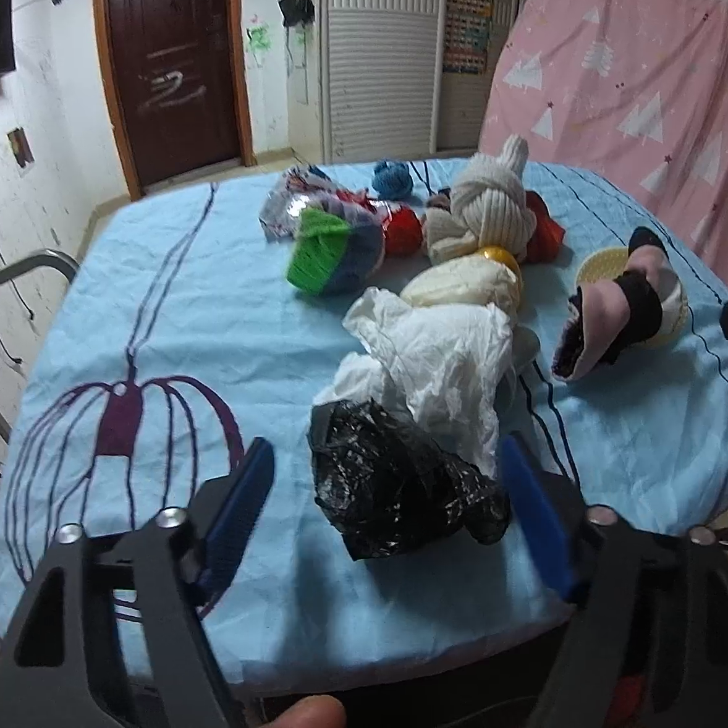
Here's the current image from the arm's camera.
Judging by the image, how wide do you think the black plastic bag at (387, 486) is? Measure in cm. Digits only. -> 4.5
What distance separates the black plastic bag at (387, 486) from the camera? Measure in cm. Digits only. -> 9.4
